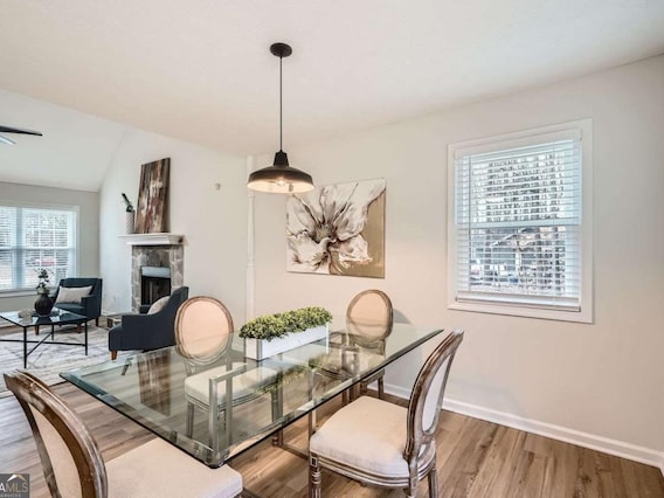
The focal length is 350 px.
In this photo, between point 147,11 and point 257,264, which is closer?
point 147,11

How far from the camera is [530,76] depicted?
2.38m

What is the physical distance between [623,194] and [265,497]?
9.14 feet

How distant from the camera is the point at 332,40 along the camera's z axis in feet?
6.45

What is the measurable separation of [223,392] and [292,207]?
7.99ft

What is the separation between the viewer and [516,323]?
2.61 meters

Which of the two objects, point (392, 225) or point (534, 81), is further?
point (392, 225)

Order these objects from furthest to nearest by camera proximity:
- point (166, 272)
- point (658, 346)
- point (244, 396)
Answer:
point (166, 272)
point (658, 346)
point (244, 396)

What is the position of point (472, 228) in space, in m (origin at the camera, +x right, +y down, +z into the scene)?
(1.11, -0.16, 2.79)

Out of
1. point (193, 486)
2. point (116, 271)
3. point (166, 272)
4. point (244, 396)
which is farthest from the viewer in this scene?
point (116, 271)

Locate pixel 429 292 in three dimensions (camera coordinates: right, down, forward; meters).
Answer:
(0.83, 0.37, 3.00)

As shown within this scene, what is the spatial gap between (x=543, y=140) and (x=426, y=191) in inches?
35.4

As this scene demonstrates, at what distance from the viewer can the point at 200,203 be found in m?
5.07

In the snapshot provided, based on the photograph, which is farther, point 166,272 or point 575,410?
point 166,272

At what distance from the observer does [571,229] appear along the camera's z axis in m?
2.41

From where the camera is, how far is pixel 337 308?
3.51 meters

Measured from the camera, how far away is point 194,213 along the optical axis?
5.16 meters

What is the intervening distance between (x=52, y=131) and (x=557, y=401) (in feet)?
23.7

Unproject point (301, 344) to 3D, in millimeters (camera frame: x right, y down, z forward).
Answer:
(-200, 613, 2269)

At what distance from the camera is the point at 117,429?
2.58 m

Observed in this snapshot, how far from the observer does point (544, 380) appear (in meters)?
2.51

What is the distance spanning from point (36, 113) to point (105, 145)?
1220 mm

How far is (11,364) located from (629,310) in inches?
230
